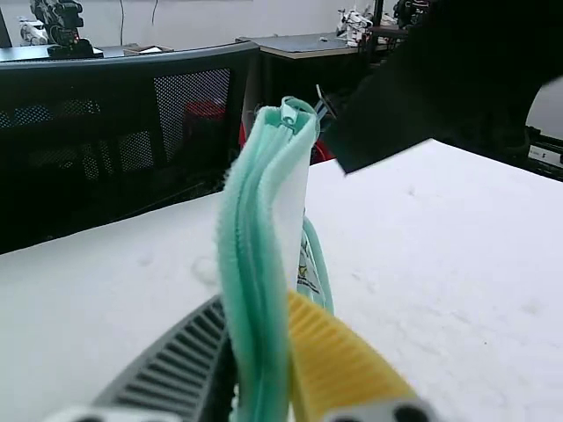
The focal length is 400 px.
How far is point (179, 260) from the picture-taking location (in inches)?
16.77

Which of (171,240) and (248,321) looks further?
(171,240)

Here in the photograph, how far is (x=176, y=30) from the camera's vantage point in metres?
1.979

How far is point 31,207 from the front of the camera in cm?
57.1

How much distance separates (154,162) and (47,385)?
1.301ft

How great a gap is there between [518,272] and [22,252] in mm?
525

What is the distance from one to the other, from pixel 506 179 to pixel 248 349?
0.598 m

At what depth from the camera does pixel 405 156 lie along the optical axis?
0.670m

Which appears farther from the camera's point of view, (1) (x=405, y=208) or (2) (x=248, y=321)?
(1) (x=405, y=208)

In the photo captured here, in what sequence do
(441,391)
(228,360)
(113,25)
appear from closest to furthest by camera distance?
(228,360) < (441,391) < (113,25)

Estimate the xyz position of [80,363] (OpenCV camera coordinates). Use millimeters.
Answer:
(-158, 121, 314)

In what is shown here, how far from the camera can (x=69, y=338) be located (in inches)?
13.23

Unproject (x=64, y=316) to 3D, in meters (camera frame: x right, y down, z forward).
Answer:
(-0.194, 0.096, 0.357)

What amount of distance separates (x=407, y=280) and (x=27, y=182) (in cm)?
50.5

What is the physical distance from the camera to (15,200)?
0.553m

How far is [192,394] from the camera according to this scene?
0.085 metres

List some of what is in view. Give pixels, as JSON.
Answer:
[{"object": "black mesh chair", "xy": [113, 140]}]

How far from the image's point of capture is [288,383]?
0.099 m
